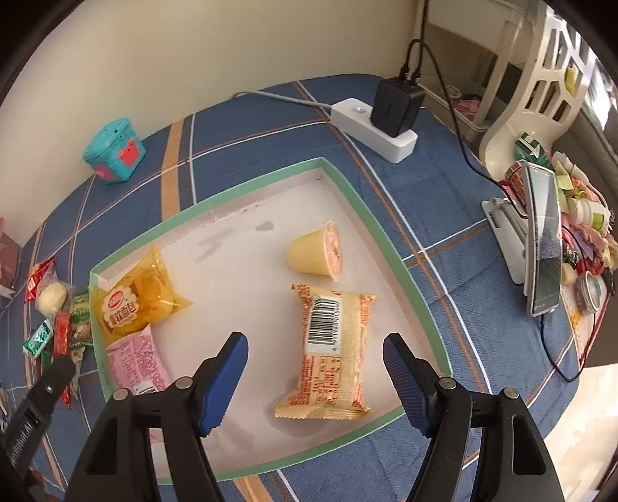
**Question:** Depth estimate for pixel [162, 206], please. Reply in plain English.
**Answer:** The camera is separated from pixel [162, 206] by 23.1 cm.

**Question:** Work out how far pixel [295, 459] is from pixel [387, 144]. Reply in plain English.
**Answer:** The actual distance between pixel [295, 459] and pixel [387, 144] is close to 31.2 cm.

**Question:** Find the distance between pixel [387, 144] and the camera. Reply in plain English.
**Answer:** Pixel [387, 144] is at a depth of 23.5 cm.

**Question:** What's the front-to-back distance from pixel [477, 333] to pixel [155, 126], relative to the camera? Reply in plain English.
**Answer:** The distance from the camera to pixel [155, 126] minus the distance to pixel [477, 333] comes out to 11.8 cm.

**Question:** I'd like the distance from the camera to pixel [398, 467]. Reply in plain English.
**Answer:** The picture puts pixel [398, 467] at a depth of 13.8 cm.

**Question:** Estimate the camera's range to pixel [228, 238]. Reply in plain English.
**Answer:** Pixel [228, 238] appears at a camera distance of 21.4 cm.

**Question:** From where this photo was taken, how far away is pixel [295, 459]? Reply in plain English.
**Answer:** The camera is separated from pixel [295, 459] by 12.7 cm.

